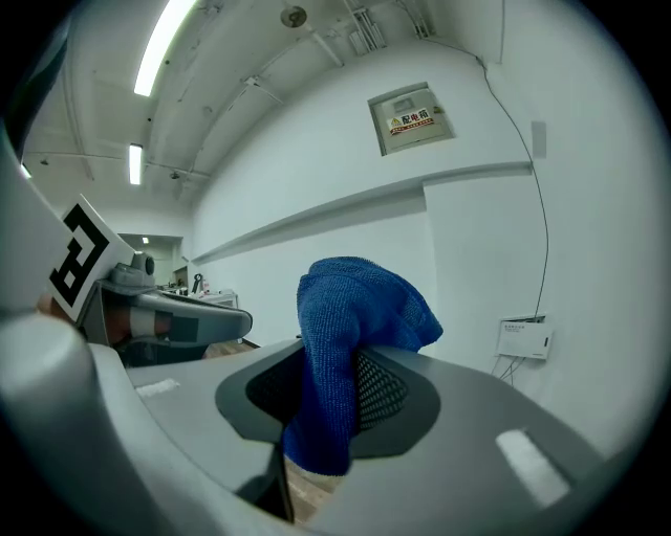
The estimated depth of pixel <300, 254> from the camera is 54.8in.
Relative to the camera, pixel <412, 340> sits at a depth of 4.3in.
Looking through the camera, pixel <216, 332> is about 4.1in away.
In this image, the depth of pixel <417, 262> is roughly 35.2in.
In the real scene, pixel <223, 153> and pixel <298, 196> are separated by 90.3in, point to point.
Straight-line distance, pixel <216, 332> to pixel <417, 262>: 39.0in.
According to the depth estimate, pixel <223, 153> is 81.2in from the camera.
